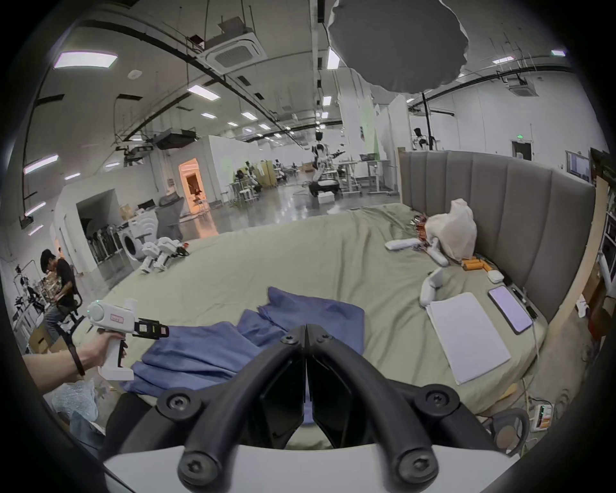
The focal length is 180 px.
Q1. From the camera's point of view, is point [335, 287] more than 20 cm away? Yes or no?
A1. yes

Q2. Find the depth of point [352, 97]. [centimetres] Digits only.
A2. 446.1

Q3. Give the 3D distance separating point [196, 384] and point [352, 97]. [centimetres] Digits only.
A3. 680.8

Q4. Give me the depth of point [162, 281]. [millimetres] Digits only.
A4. 739

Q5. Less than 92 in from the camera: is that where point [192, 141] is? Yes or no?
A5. no

